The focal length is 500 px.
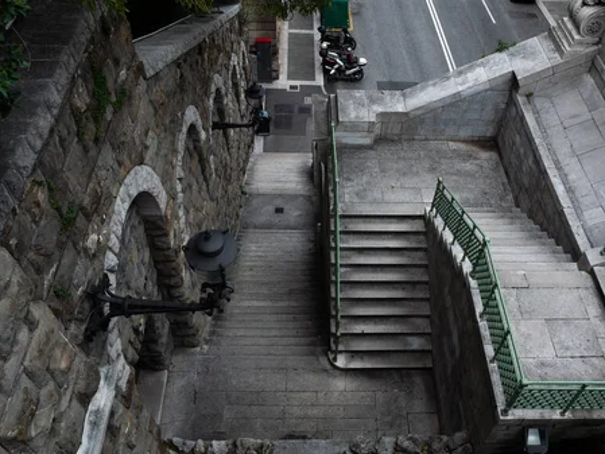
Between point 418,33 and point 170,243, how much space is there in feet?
63.9

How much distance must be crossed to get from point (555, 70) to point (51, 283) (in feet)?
30.7

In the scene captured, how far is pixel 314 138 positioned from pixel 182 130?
359 cm

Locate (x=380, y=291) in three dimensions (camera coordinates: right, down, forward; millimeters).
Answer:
(1399, 1154, 8923)

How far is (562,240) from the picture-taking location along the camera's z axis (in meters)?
7.91

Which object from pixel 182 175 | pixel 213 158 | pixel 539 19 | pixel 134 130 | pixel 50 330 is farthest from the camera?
pixel 539 19

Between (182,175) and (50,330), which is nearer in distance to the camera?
(50,330)

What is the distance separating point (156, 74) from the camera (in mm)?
6395

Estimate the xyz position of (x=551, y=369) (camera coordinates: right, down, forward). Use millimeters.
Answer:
(3055, 1752, 5984)

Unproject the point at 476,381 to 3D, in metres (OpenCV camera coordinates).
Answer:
(2.27, 2.02, 6.44)

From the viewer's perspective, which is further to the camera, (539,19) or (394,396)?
(539,19)

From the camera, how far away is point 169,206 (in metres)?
6.96

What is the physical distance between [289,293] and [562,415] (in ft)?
21.4

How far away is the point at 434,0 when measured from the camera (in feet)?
81.7

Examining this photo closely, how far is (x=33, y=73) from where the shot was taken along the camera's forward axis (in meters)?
3.96

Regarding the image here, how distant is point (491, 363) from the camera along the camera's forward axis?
19.6 ft

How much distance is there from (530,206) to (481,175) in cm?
138

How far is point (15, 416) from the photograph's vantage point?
2.92 meters

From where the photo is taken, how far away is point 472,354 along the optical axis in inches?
261

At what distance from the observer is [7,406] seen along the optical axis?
2.85 metres

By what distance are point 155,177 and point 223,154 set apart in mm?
5305

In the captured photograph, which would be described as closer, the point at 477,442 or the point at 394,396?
the point at 477,442

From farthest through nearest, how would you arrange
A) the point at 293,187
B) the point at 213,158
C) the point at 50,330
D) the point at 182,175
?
the point at 293,187 > the point at 213,158 > the point at 182,175 > the point at 50,330
